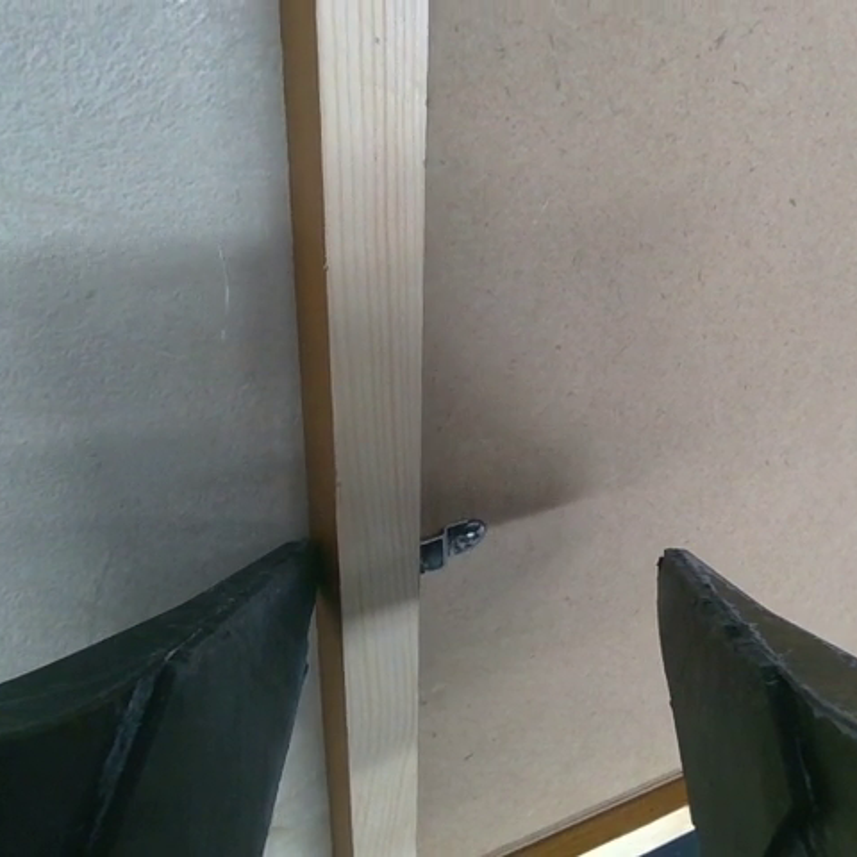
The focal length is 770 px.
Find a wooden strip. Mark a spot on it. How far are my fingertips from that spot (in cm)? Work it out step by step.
Where the fingertips would meet: pixel (486, 561), depth ≈ 14.8 cm
Wooden strip: pixel (356, 40), depth ≈ 10.5 cm
Forward = object depth − fingertip depth = 10.5 − 14.8 = -4.3 cm
Right of the fingertips ≈ -1.6 cm
Down from the fingertips ≈ -7.9 cm
Total distance = √(forward² + right² + down²) = √((-4.3)² + (-1.6)² + (-7.9)²) = 9.1 cm
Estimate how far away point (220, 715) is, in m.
0.098
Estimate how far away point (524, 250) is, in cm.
14.0
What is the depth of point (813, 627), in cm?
25.6
